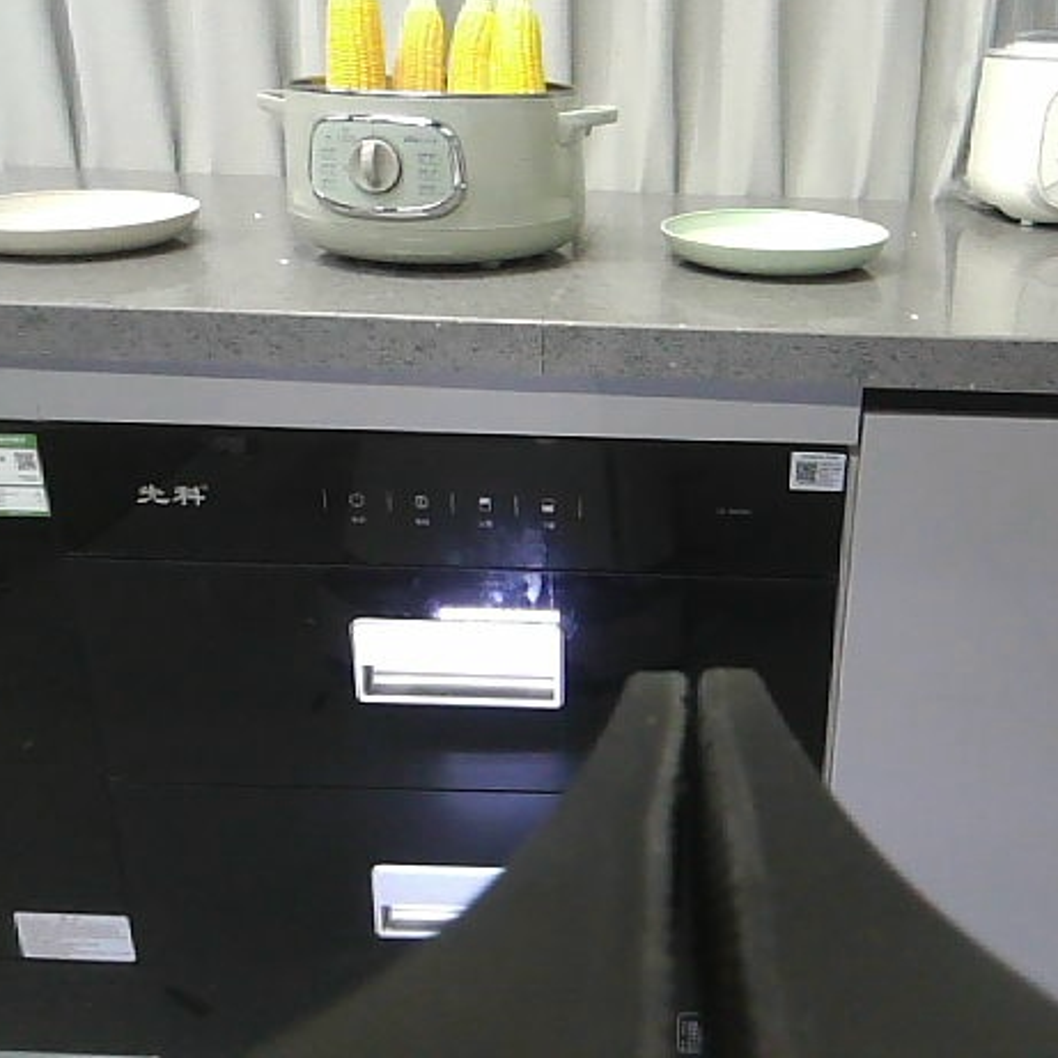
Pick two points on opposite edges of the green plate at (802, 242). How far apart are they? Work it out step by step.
Actual size ≈ 17.9 cm
Endpoints: (668, 242), (884, 242)
Size in the image = 884 - 668 = 216 px
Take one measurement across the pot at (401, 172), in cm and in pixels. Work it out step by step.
Actual size ≈ 23.1 cm
Endpoints: (288, 170), (582, 176)
Size in the image = sqrt((582 - 288)^2 + (176 - 170)^2) = 294 px
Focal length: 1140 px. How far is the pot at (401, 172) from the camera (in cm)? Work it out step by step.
Distance = focal length * actual size / size in the image = 1140 * 23.1 / 294 = 89.6 cm
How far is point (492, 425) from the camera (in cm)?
83.0
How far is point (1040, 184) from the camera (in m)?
1.171
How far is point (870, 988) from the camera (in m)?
0.065
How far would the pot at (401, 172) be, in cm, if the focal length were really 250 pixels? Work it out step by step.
Distance = focal length * actual size / size in the image = 250 * 23.1 / 294 = 19.6 cm
